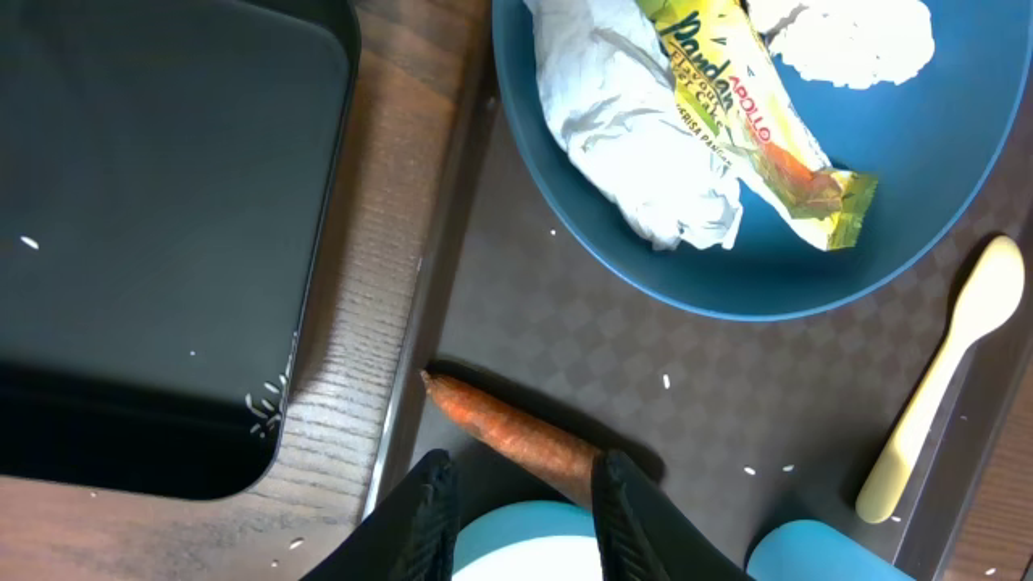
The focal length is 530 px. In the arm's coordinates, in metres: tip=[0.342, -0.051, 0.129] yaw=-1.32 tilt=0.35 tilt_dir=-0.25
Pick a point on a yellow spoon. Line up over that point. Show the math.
Yellow spoon: at (991, 291)
Where the gripper would land: (463, 323)
Offset right in the picture ≈ 0.261 m
Offset up in the picture ≈ 0.012 m
Picture right, in the arm's axes = (cos(yaw), sin(yaw)) = (cos(-1.32), sin(-1.32)) = (0.248, -0.969)
Picture up, in the arm's axes = (-sin(yaw), cos(yaw)) = (0.969, 0.248)
Move = offset right × picture right + offset up × picture up = 0.261 × (0.248, -0.969) + 0.012 × (0.969, 0.248) = (0.076, -0.250) m
Target = tip + move = (0.342, -0.051) + (0.076, -0.250) = (0.418, -0.301) m
Length of the move = √(0.076² + (-0.250)²) = 0.261 m
Lined up to begin with (within 0.02 m)? 0.261 ≥ 0.02, so no
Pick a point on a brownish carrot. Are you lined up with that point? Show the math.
Brownish carrot: at (533, 443)
Where the gripper would land: (463, 323)
Offset right in the picture ≈ 0.028 m
Offset up in the picture ≈ -0.048 m
Picture right, in the arm's axes = (cos(yaw), sin(yaw)) = (cos(-1.32), sin(-1.32)) = (0.248, -0.969)
Picture up, in the arm's axes = (-sin(yaw), cos(yaw)) = (0.969, 0.248)
Move = offset right × picture right + offset up × picture up = 0.028 × (0.248, -0.969) + (-0.048) × (0.969, 0.248) = (-0.040, -0.039) m
Target = tip + move = (0.342, -0.051) + (-0.040, -0.039) = (0.302, -0.090) m
Length of the move = √((-0.040)² + (-0.039)²) = 0.056 m
Lined up (within 0.02 m)? 0.056 ≥ 0.02, so no
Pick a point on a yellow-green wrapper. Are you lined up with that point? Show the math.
Yellow-green wrapper: at (733, 99)
Where the gripper would land: (463, 323)
Offset right in the picture ≈ 0.107 m
Offset up in the picture ≈ 0.094 m
Picture right, in the arm's axes = (cos(yaw), sin(yaw)) = (cos(-1.32), sin(-1.32)) = (0.248, -0.969)
Picture up, in the arm's axes = (-sin(yaw), cos(yaw)) = (0.969, 0.248)
Move = offset right × picture right + offset up × picture up = 0.107 × (0.248, -0.969) + 0.094 × (0.969, 0.248) = (0.118, -0.080) m
Target = tip + move = (0.342, -0.051) + (0.118, -0.080) = (0.460, -0.131) m
Length of the move = √(0.118² + (-0.080)²) = 0.143 m
Lined up (within 0.02 m)? 0.143 ≥ 0.02, so no
